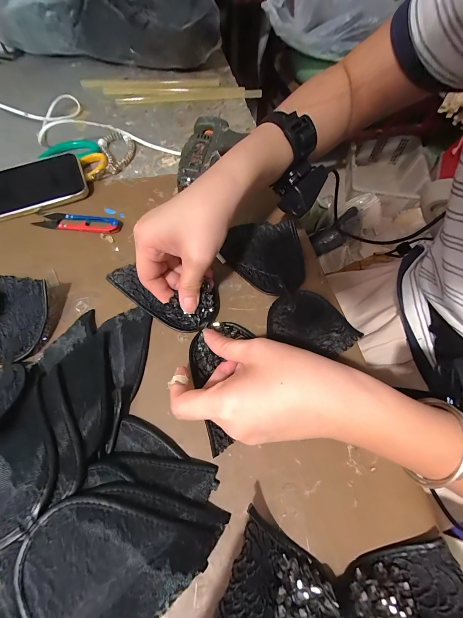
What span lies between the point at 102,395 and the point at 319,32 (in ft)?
3.57

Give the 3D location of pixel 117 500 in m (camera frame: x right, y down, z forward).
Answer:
(-0.080, 0.133, 0.183)

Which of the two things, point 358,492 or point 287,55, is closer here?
point 358,492

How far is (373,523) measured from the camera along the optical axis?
20.5cm

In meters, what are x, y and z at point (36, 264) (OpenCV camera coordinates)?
(-0.238, -0.055, 0.314)

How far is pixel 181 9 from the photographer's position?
0.45 meters

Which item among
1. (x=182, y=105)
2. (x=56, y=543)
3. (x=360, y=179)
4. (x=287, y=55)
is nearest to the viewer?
(x=56, y=543)

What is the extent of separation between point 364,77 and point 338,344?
0.28 meters

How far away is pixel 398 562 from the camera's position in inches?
7.55

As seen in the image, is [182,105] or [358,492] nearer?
[358,492]

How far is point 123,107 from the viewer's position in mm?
466

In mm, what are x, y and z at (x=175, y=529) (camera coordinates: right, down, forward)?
(-40, 157, 187)

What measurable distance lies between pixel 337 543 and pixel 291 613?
0.179ft

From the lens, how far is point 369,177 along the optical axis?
1478 millimetres

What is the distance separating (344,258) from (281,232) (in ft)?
2.71

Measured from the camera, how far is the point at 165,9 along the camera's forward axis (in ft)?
1.47

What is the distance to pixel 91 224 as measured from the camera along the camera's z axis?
0.34 metres

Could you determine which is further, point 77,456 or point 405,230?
point 405,230

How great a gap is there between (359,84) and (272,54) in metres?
0.97

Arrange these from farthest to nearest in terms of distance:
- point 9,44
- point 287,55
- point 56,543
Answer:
point 287,55
point 9,44
point 56,543

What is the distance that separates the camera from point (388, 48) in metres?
0.26

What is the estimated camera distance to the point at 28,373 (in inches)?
9.50

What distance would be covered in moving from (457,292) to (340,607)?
281mm
